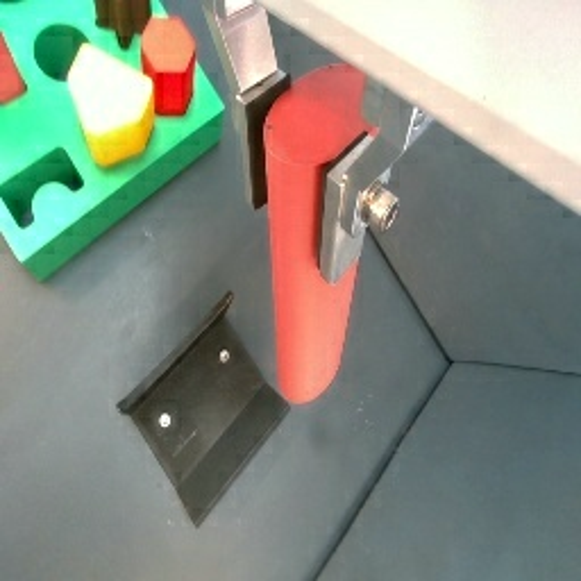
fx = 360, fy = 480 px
Relative to the camera, is the surface at (536, 209) farther off than the surface at (87, 409)?
yes
Compute the depth of the surface at (116, 51) in camera coordinates.
approximately 36.8 cm
So how far is the surface at (318, 275) from the surface at (221, 507)?
approximately 28.0 cm
does the surface at (325, 194) sit further than 9 cm away from the lens
yes
Quick one: depth of the surface at (221, 507)?
approximately 35.8 cm
Can you estimate how far the surface at (100, 234) is from the surface at (116, 51)?
approximately 14.6 cm
Camera-to-surface at (100, 234) range?
approximately 37.5 cm
Where along the depth axis is the surface at (318, 275), counting from the camera?
approximately 15.0 cm
